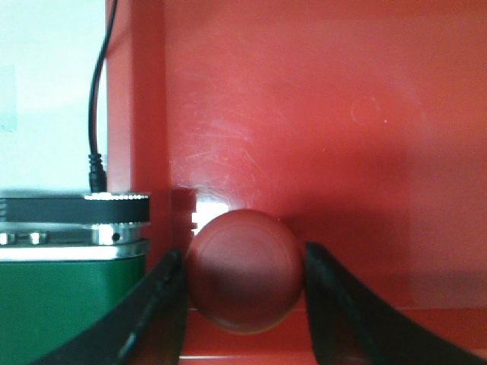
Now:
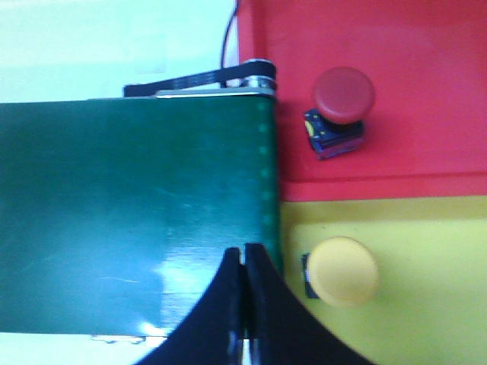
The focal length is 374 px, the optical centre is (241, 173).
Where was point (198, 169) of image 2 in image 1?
out of view
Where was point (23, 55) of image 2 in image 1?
out of view
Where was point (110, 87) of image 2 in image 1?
out of view
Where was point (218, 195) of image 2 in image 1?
out of view
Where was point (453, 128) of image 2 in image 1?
[429, 234]
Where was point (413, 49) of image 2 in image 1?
[383, 101]
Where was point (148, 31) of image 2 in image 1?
out of view
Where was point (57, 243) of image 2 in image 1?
out of view
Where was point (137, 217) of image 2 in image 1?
out of view
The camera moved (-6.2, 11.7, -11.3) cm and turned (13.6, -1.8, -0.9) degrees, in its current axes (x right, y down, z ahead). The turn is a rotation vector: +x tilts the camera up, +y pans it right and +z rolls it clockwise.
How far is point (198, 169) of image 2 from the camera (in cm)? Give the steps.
Same point in image 1: out of view, so can't triangulate
Estimated depth ≈ 23.6 cm
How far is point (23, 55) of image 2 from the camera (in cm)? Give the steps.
Same point in image 1: out of view, so can't triangulate
Estimated depth ≈ 36.1 cm
